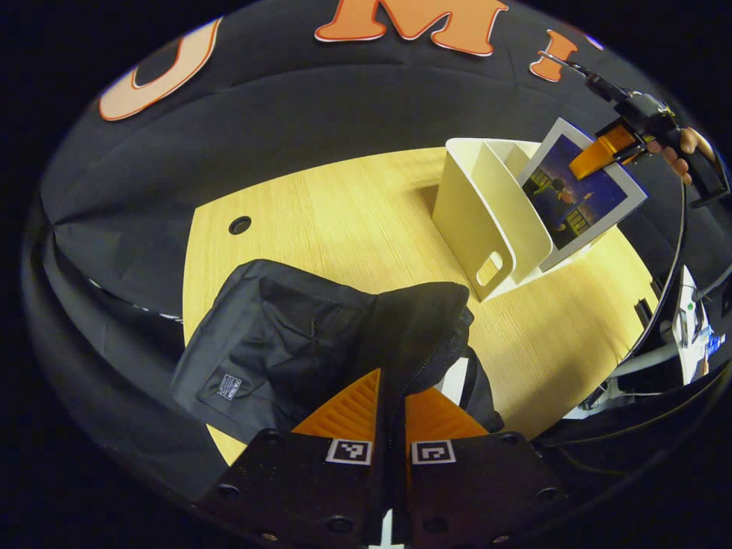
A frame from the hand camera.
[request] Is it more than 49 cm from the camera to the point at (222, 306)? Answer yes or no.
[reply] No.
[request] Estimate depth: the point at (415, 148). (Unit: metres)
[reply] 0.623 m.
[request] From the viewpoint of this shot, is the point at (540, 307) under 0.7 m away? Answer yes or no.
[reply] Yes.
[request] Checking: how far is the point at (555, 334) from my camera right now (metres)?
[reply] 0.363 m.
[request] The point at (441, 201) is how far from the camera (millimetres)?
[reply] 439 mm.
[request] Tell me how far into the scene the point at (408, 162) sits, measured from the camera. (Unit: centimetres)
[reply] 61.1 cm.
